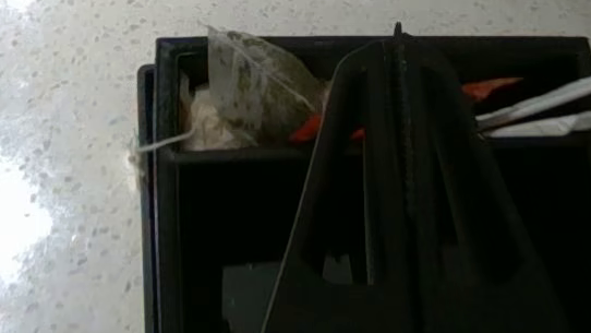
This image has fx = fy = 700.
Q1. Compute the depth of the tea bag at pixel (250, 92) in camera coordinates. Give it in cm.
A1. ~22 centimeters

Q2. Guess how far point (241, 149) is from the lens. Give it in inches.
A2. ~9 inches

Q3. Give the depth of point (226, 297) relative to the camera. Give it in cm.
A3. ~29 centimeters

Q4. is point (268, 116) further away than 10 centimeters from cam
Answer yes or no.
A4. yes

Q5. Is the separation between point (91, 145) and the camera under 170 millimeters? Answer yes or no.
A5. no

